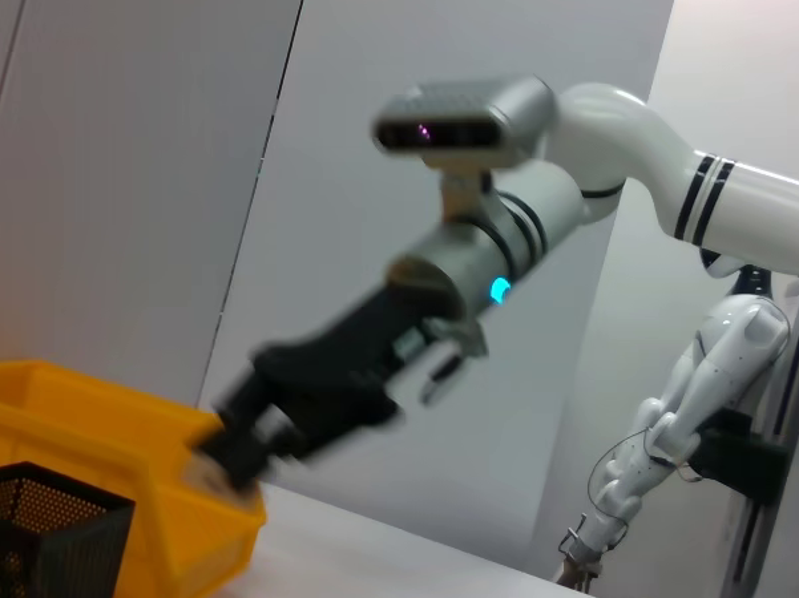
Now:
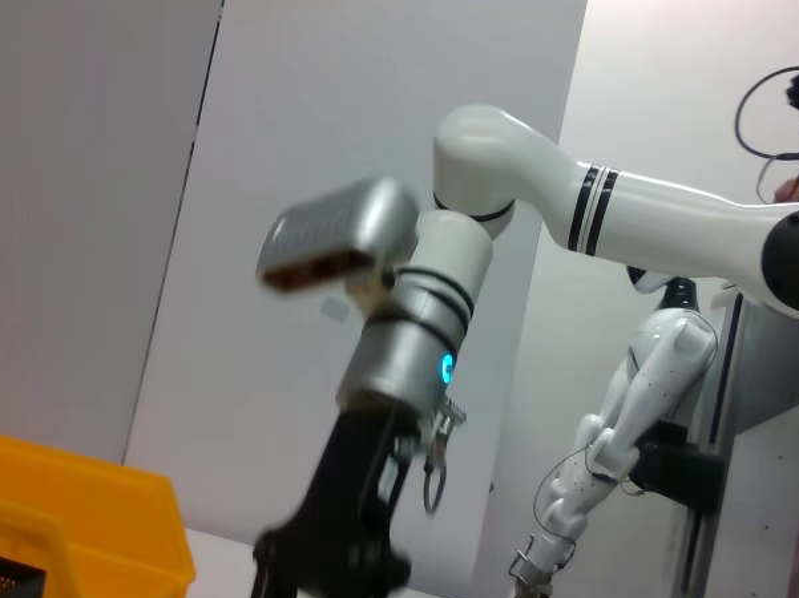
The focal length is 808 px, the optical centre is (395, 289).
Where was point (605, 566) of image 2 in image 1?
[657, 551]
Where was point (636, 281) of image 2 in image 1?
[708, 264]
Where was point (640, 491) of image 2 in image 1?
[697, 477]
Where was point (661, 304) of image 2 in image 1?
[733, 290]
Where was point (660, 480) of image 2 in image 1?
[719, 467]
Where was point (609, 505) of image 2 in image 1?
[666, 491]
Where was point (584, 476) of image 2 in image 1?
[641, 459]
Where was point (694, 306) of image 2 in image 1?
[768, 293]
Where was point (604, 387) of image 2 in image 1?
[667, 371]
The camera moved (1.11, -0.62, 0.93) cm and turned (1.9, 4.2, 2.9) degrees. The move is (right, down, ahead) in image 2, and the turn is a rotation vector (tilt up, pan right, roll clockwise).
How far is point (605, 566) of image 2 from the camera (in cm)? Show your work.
Same point in image 1: (657, 551)
Lens distortion: small
Corrected for the turn = (657, 551) rotated by (-1.9, -4.2, -2.9) degrees = (609, 563)
Shift in x = 609 − 605 = 4 px, too small to triangulate
Estimated depth ≈ 246.3 cm
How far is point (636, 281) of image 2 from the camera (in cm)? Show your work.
Same point in image 1: (708, 264)
Lens distortion: small
Corrected for the turn = (708, 264) rotated by (-1.9, -4.2, -2.9) degrees = (641, 277)
Shift in x = 641 − 636 = 5 px, too small to triangulate
Estimated depth ≈ 210.8 cm
